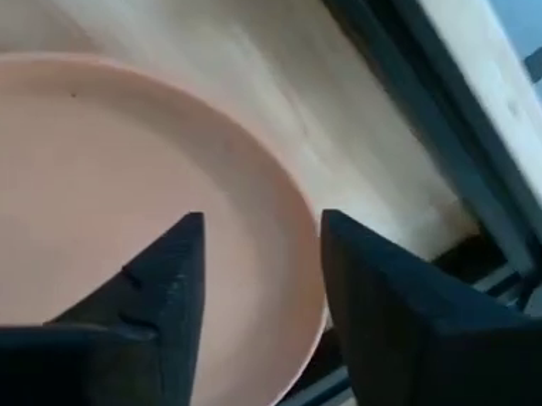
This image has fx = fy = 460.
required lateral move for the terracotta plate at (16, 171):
left
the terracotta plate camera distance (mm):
163
